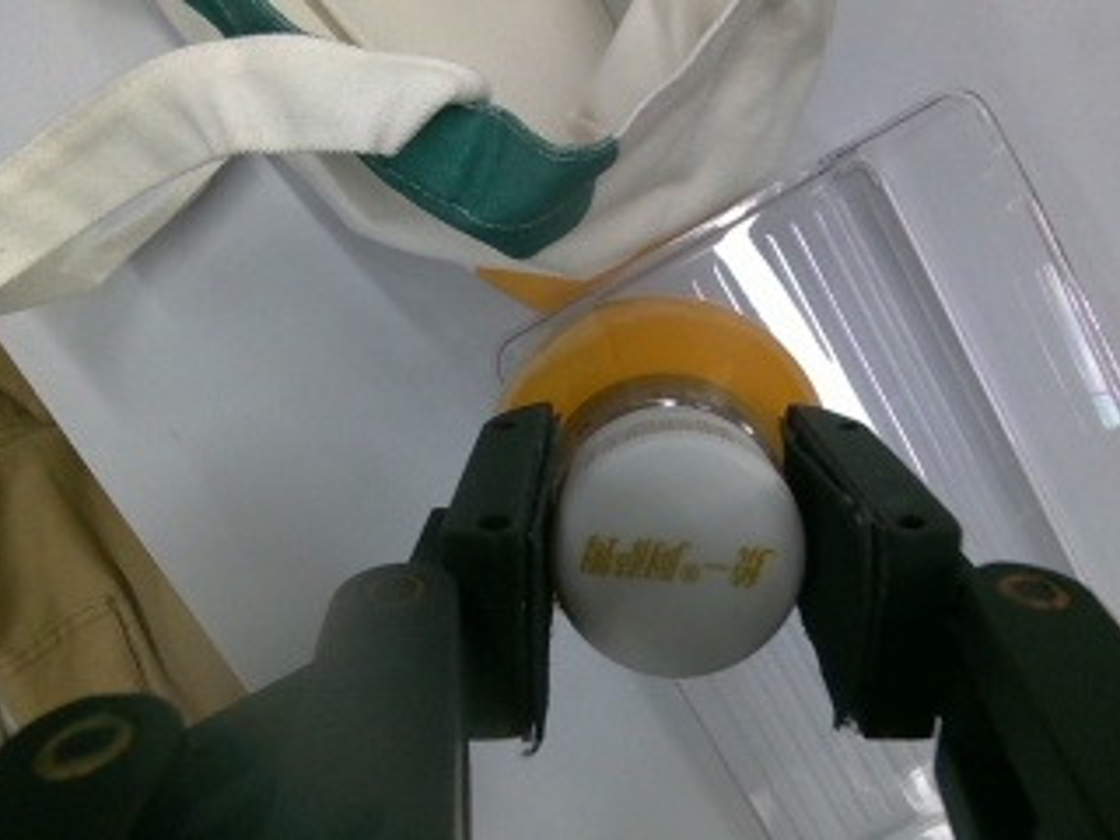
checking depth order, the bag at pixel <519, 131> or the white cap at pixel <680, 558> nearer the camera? white cap
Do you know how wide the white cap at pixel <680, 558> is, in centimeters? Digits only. 2.9
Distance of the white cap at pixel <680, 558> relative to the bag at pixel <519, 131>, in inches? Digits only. 4.4
